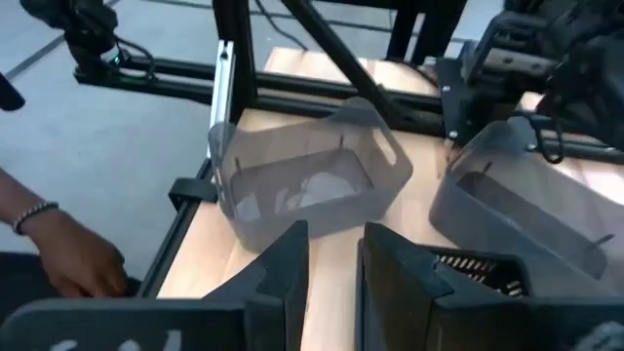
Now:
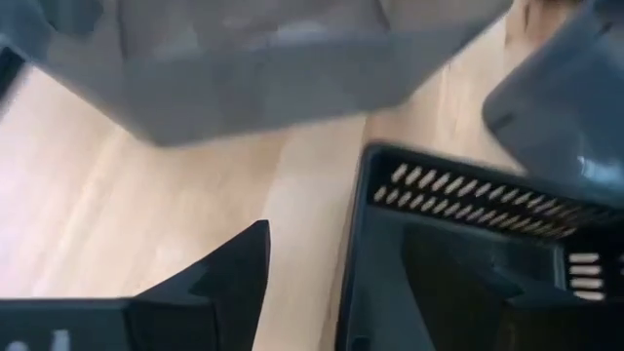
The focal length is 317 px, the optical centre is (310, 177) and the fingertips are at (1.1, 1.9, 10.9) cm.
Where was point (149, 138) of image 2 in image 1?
[254, 248]
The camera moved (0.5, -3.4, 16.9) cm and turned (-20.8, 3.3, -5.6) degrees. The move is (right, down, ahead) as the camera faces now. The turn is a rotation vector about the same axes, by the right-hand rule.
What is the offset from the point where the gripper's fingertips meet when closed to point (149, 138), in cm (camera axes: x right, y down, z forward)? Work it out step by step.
Match in image 1: (254, 248)
Lens distortion: small
With the camera's turn undone = (254, 248) rotated by (20.8, -3.3, 5.6) degrees = (235, 125)
Shift in x = 235 − 149 = 86 px
Pixels from centre = 235 − 310 = -75 px
Depth = (focal length × move right − pixels from centre × move ahead) ÷ shift = (317 × 0.5 − (-75) × 16.9) ÷ 86 = (158.5 − (-1267.5)) ÷ 86 = 1426 ÷ 86 = 16.6 cm
Right of the camera = (x − centre x) × depth ÷ focal length = (149 − 310) × 16.6 ÷ 317 = -8.4 cm
Down from the camera = (y − centre y) × depth ÷ focal length = (138 − 177) × 16.6 ÷ 317 = -2.0 cm
From the fingertips = (right, down, depth) − fingertips = (-8.4, -2.0, 16.6) − (1.1, 1.9, 10.9) = (-9.5, -3.9, 5.7) cm
Would closing now pinch that exact spot? no
